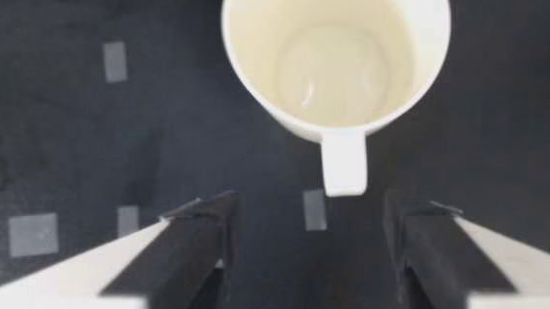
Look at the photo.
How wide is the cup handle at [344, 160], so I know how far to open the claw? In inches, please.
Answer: 0.6in
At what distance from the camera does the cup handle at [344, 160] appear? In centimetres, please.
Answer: Looks like 22.7cm.
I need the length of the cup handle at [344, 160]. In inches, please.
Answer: It's 1.0in long.
